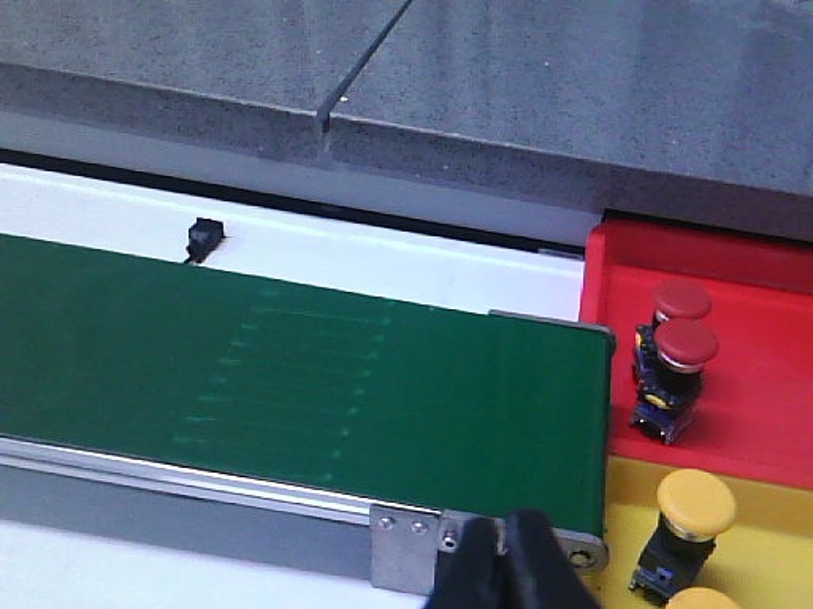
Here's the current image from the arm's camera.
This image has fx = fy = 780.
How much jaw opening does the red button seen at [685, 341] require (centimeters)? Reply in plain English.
Something like 3.6 cm.
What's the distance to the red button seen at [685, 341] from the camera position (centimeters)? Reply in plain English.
I'd say 46.3 cm.
